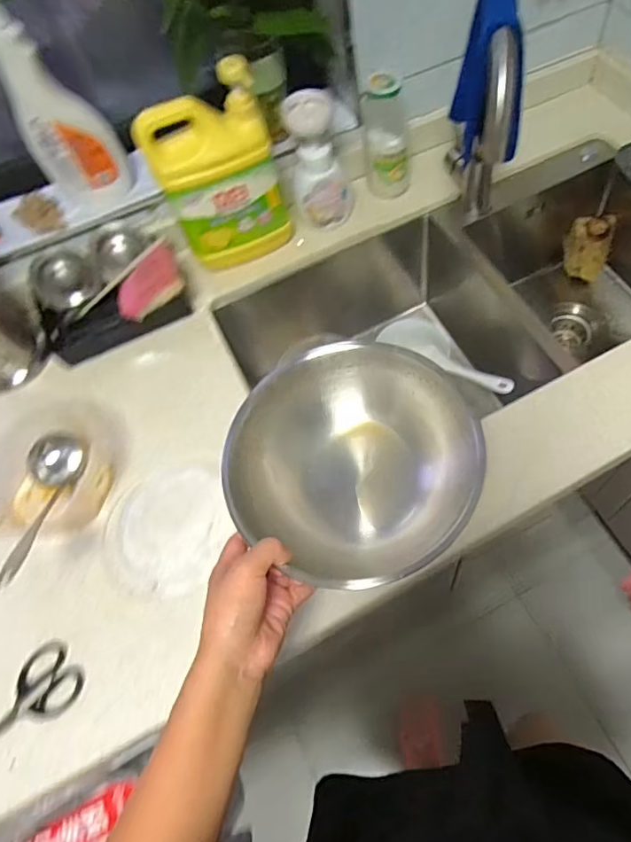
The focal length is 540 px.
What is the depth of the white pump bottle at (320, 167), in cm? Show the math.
Opposite edges: (303, 90), (328, 227)
Real span ≈ 19.5 cm
Apparent span = √((328 − 303)² + (227 − 90)²) = 139 px
Distance from the camera = focal length × real span / apparent span = 540 × 19.5 / 139 = 75.8 cm
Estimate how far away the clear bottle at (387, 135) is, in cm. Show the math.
Opposite edges: (380, 73), (390, 198)
Real span ≈ 18.0 cm
Apparent span = √((390 − 380)² + (198 − 73)²) = 125 px
Distance from the camera = focal length × real span / apparent span = 540 × 18.0 / 125 = 77.8 cm
